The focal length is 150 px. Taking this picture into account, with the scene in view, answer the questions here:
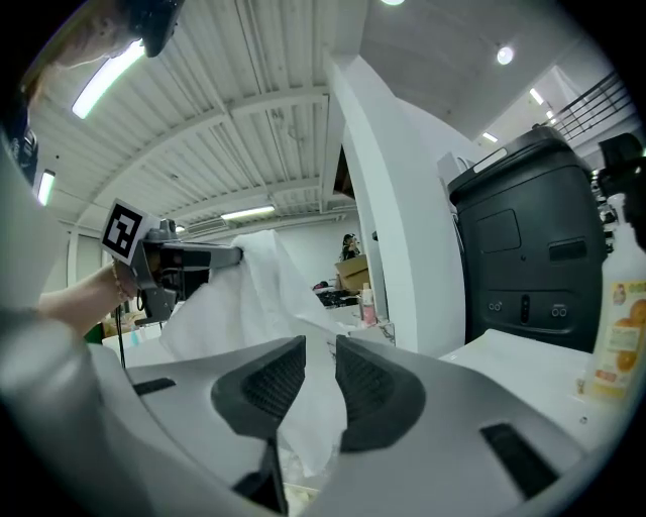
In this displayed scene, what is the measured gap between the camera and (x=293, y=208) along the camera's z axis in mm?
3795

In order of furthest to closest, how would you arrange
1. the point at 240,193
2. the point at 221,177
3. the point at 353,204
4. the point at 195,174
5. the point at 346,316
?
the point at 353,204, the point at 240,193, the point at 221,177, the point at 195,174, the point at 346,316

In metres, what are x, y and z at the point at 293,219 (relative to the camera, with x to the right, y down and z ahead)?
(-0.745, -1.188, 3.977)

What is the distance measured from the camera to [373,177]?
0.573 m

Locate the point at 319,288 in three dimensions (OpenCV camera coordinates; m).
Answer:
(-0.022, 0.366, 2.253)

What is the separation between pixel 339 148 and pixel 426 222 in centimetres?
190.8

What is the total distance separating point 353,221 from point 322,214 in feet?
3.190

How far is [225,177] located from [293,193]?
140.1 cm

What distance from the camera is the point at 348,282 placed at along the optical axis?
178.8cm

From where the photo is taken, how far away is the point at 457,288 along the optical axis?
436 millimetres

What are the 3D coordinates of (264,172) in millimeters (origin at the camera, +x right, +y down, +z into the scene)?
(-967, -1587, 2325)

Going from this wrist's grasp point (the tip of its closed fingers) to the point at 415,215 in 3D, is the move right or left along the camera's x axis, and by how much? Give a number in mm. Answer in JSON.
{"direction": "right", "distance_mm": 324}

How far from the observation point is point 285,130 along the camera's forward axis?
1573mm

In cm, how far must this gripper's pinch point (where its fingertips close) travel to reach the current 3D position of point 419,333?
49.0

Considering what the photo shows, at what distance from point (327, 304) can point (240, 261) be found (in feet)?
4.728

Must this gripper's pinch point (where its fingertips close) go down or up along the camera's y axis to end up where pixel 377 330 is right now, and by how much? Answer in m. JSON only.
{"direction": "down", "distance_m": 0.224}

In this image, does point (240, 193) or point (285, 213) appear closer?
point (240, 193)

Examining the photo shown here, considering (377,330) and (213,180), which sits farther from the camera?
(213,180)

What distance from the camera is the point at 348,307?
39.71 inches

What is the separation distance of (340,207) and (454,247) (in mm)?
3499

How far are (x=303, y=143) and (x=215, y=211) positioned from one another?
264.7cm

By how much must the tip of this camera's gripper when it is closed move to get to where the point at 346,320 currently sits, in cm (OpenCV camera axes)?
(17.1, 30.9, 82.6)

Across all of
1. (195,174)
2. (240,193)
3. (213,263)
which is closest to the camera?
(213,263)

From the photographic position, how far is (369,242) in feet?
4.635

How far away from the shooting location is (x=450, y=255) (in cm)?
44.5

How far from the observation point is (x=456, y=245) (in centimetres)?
44.8

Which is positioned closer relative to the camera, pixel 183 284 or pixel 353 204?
pixel 183 284
